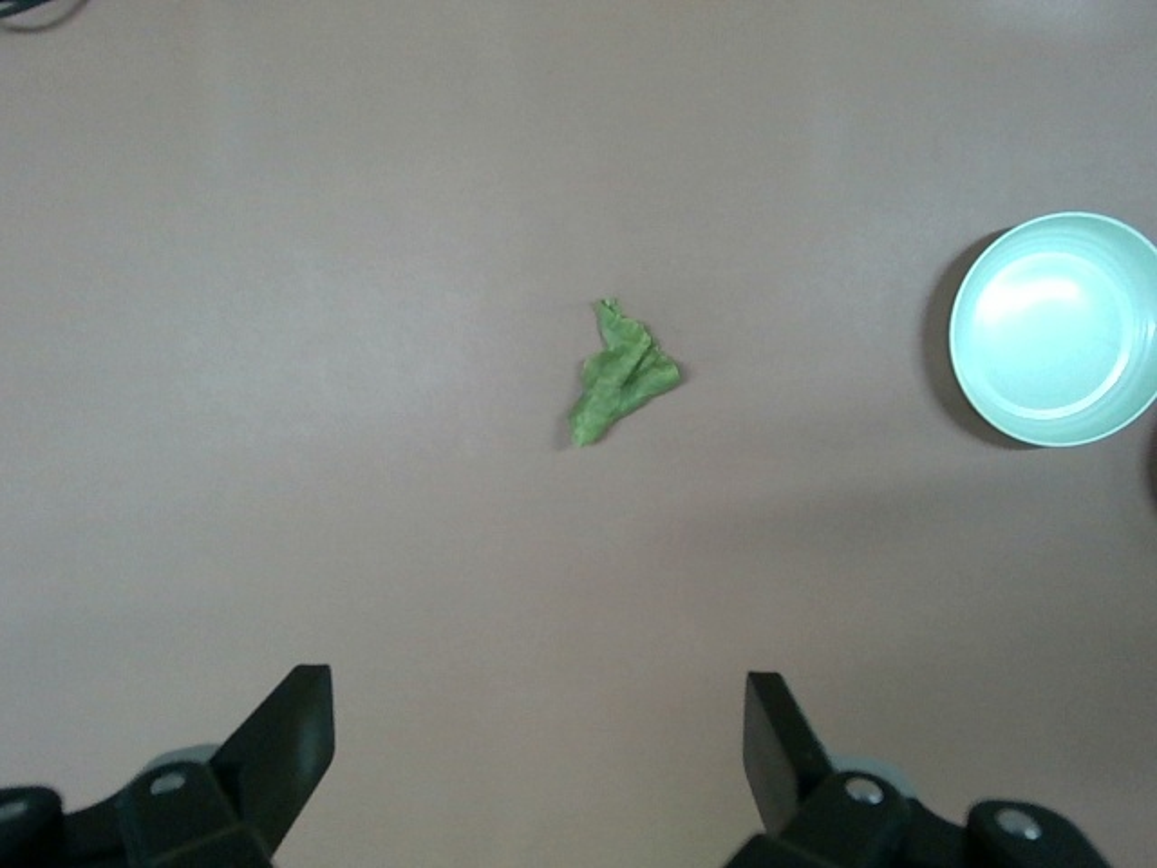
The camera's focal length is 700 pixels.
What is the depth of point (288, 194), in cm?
61.3
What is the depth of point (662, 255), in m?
0.617
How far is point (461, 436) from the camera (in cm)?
63.3
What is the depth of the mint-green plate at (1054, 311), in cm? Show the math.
Real span ≈ 19.7 cm
Edge pixels: (1053, 216), (1053, 445)
Span in pixels = 445 - 216 = 229 px
Distance from the camera = focal length × real span / span in pixels = 700 × 19.7 / 229 = 60.2 cm
